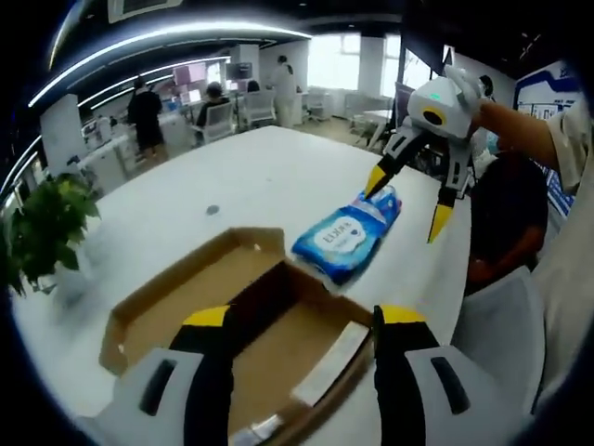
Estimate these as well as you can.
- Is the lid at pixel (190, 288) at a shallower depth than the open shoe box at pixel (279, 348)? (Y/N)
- N
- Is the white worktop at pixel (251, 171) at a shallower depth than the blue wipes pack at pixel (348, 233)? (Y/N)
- N
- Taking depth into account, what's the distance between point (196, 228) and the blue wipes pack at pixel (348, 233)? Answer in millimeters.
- About 348 millimeters
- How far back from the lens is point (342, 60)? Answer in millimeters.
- About 3695 millimeters
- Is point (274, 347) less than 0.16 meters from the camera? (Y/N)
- N
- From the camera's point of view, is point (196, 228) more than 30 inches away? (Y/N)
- N
